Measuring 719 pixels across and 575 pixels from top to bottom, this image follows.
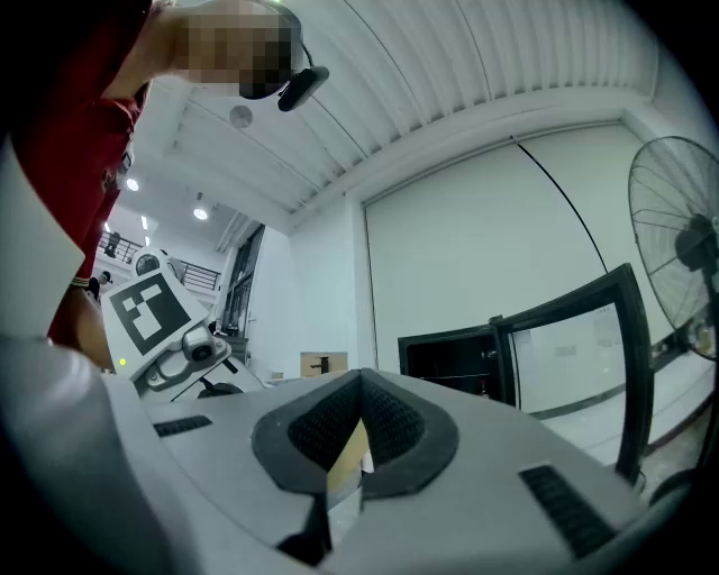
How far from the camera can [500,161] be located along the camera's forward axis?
1.11 m

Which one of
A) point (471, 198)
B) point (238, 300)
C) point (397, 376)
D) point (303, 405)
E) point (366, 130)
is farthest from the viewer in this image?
point (238, 300)

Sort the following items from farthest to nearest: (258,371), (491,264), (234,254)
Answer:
(234,254), (258,371), (491,264)

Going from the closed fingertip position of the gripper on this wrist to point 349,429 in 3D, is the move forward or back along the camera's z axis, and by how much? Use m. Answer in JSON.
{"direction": "back", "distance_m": 0.022}

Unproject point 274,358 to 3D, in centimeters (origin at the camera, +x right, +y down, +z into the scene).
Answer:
(-110.6, 94.8, 194.9)

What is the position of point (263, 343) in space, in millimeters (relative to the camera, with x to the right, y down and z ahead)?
(-1421, 848, 2216)

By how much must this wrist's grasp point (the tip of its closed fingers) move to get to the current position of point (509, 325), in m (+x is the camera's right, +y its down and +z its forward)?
(0.417, 0.058, 0.270)

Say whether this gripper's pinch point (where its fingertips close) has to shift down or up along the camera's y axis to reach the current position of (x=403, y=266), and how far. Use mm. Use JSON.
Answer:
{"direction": "up", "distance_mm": 212}

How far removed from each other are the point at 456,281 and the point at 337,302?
1.01m

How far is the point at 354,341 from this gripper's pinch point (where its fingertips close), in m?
1.26

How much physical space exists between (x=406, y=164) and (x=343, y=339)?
181.8 centimetres

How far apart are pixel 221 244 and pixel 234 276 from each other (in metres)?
1.78

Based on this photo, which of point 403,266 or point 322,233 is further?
point 322,233

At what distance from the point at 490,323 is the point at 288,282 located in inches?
87.20

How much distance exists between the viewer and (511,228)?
3.205 ft

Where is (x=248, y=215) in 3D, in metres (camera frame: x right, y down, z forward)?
(-1.583, -0.989, 2.055)

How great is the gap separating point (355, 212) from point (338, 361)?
4.982 feet

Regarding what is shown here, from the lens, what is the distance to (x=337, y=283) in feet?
5.25

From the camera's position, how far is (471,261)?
1.11m

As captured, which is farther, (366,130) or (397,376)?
(366,130)

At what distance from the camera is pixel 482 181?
118.4 cm

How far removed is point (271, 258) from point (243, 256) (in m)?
3.54

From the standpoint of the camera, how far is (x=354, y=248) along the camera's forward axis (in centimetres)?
160.0

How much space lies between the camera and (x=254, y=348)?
2.37 metres

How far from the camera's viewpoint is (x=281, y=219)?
243.4 centimetres

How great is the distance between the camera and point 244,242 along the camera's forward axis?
563.9 cm

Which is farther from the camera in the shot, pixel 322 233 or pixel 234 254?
pixel 234 254
